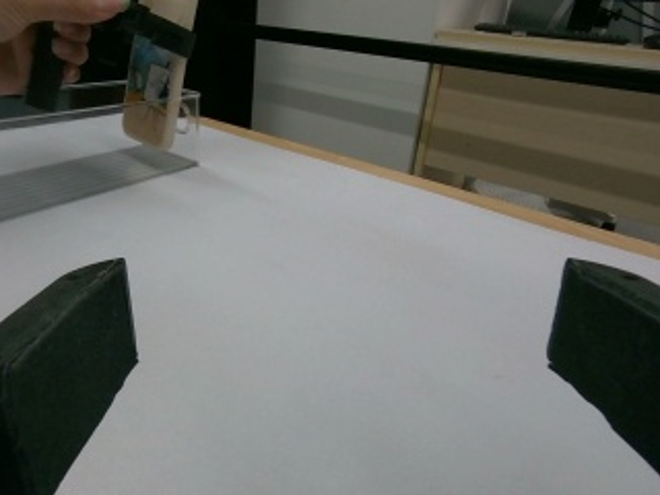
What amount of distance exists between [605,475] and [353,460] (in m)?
0.10

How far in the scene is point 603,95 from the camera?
1222 millimetres

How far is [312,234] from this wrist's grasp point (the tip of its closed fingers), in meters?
0.24

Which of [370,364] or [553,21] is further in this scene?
[553,21]

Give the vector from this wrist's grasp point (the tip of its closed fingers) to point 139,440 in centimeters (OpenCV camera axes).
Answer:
(-7.9, 7.2, 6.4)

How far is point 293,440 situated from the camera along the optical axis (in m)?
0.18

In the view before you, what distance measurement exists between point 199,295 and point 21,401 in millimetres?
214

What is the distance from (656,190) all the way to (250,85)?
1284mm

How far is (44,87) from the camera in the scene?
13.70 inches

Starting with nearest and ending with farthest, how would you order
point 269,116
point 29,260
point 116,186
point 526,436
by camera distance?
point 526,436, point 29,260, point 116,186, point 269,116

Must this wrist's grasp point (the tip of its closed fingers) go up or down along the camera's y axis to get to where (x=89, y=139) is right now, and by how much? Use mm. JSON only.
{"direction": "up", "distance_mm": 98}

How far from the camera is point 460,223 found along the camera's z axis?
397 mm

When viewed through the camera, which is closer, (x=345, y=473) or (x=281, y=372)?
(x=345, y=473)

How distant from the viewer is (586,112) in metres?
1.25

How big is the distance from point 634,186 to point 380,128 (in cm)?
75.7

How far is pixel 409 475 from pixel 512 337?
0.12 m

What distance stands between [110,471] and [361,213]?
0.28m

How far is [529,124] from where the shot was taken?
1.35 metres

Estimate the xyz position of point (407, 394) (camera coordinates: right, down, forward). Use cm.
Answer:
(3.6, 7.0, 21.4)

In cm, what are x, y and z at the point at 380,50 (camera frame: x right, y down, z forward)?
(12.9, -51.3, 117.5)

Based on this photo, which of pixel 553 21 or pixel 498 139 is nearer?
pixel 498 139

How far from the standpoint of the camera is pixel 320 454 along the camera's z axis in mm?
180

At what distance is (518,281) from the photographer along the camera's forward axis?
0.32 metres

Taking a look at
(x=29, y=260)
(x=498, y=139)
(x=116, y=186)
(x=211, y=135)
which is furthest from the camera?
(x=498, y=139)

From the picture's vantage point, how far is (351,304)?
274 millimetres

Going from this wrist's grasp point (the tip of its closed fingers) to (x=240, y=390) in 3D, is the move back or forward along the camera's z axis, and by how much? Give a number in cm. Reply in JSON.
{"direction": "forward", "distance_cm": 9.2}

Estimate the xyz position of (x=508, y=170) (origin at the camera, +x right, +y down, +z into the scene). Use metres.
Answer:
(0.552, -0.241, 1.432)
